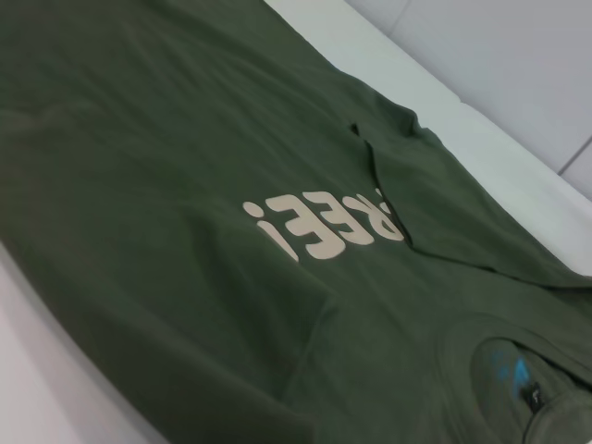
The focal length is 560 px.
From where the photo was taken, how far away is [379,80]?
0.742m

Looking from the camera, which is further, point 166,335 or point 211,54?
point 211,54

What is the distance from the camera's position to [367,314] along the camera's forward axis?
0.316m

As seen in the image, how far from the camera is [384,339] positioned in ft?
0.999

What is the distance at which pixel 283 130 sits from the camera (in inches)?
17.74

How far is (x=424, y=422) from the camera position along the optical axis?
270mm

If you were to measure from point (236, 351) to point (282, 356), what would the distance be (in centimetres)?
2.1

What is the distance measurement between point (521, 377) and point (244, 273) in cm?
18.7

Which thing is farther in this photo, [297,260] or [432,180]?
[432,180]

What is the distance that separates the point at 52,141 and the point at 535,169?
2.272ft

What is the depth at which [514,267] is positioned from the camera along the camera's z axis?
0.460 m

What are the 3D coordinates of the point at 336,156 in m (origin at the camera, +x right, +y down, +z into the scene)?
(0.038, -0.056, 0.461)

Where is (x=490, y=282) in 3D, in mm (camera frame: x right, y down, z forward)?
(150, 43, 423)

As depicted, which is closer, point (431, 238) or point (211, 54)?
point (431, 238)

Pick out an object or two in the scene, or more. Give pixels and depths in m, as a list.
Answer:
- shirt (185,139): 0.363 m

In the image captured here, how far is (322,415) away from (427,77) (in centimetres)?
78.0

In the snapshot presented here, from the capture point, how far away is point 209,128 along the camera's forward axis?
390mm

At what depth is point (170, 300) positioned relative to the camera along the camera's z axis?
24.6cm
